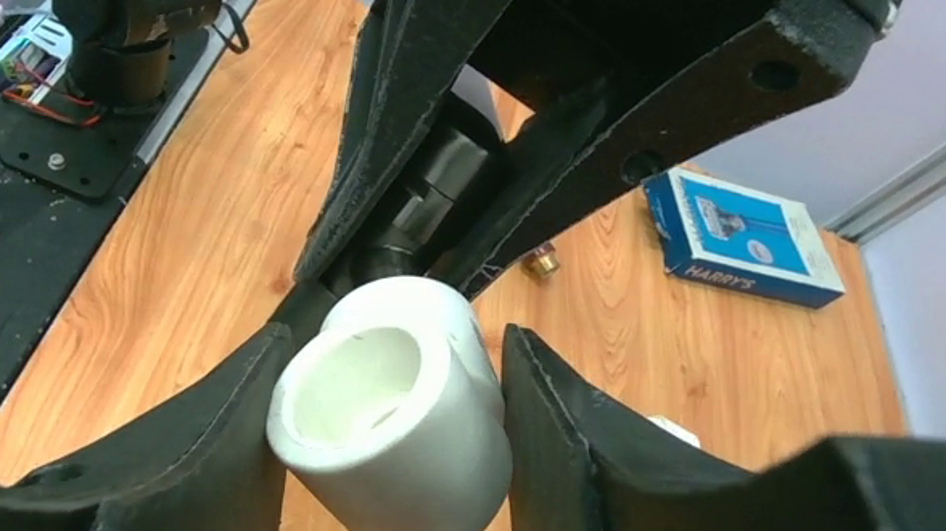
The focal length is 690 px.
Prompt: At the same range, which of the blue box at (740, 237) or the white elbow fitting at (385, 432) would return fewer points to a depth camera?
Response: The white elbow fitting

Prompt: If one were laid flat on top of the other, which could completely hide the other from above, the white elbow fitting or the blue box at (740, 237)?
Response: The blue box

